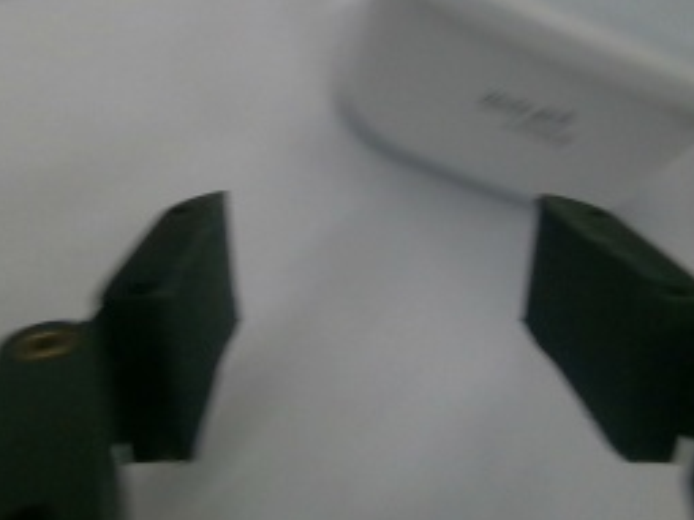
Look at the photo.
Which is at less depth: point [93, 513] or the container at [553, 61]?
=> I'd say point [93, 513].
